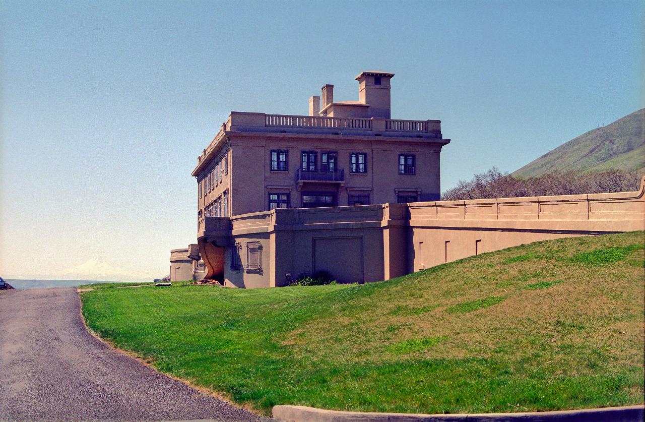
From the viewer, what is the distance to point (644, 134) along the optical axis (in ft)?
27.1

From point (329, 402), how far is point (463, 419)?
8.38 feet

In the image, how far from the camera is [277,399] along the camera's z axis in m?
12.1

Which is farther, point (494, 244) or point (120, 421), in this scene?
point (494, 244)

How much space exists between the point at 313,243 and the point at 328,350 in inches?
966

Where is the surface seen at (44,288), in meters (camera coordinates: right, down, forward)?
(-21.75, 6.06, 51.91)

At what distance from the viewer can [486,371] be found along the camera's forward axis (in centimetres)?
1188

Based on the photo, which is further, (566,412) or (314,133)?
(314,133)

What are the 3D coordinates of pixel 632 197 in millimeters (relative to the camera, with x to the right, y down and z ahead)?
(10428, -440, 22344)

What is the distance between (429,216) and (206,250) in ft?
64.1

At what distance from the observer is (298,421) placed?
11.0 metres

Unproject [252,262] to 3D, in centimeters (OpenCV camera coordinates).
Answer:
(-456, 333, 4309)

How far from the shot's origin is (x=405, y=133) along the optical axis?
55.9 m

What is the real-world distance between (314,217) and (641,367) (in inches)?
1179

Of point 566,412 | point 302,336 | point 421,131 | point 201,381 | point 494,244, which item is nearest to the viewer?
point 566,412

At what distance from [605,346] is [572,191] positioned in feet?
170

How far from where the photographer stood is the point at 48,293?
45125mm

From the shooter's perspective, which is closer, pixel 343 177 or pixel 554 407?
pixel 554 407

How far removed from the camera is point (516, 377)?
11406 millimetres

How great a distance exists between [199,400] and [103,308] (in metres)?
21.1

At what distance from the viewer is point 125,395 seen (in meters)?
13.8

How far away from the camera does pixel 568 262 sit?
18422mm

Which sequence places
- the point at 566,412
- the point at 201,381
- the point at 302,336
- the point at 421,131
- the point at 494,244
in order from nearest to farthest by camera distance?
the point at 566,412, the point at 201,381, the point at 302,336, the point at 494,244, the point at 421,131
